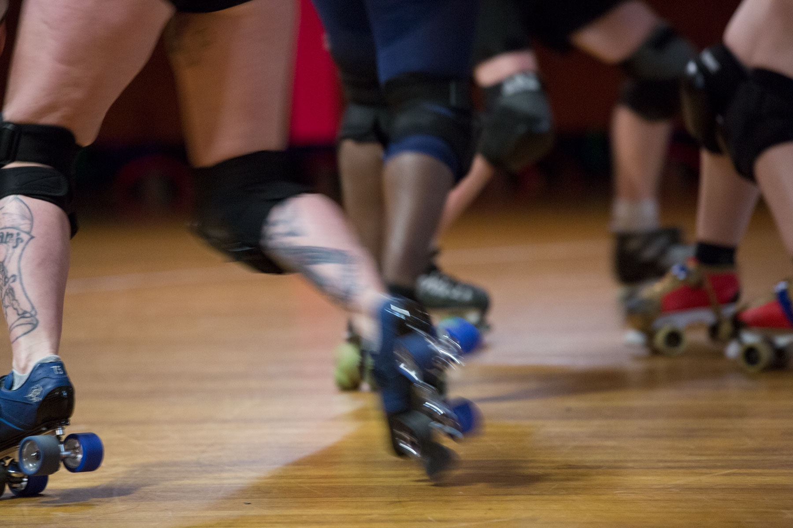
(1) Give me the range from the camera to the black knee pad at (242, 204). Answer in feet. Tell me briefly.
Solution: The black knee pad at (242, 204) sits about 5.9 feet away.
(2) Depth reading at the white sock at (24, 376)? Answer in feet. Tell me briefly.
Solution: Approximately 5.6 feet.
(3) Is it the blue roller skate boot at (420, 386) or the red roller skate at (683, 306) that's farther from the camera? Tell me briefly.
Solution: The red roller skate, it's more distant.
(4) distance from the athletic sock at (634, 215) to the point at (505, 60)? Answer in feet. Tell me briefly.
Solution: It comes to 1.7 feet.
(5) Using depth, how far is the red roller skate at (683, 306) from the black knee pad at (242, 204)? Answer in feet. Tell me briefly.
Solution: Close to 3.5 feet.
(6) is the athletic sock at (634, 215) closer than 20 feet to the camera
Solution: Yes
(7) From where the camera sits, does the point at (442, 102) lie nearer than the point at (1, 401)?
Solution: No
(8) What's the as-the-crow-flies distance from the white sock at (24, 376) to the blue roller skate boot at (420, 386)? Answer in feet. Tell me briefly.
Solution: Around 1.8 feet.
